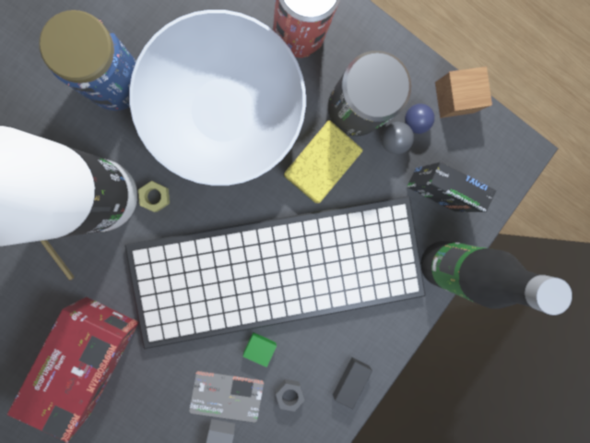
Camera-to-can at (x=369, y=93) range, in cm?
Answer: I'd estimate 49.1 cm.
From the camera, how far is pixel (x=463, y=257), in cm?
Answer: 50.3 cm, roughly.
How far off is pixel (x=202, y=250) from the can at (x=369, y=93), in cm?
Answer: approx 26.7 cm
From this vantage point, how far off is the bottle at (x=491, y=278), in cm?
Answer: The depth is 45.0 cm.
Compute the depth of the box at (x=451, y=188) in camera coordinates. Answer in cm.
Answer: 52.7 cm.
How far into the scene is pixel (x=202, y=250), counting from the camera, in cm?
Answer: 57.3 cm from the camera.
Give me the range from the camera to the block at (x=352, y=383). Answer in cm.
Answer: Close to 59.0 cm.
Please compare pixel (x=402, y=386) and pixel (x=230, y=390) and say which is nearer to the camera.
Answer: Pixel (x=230, y=390) is closer.
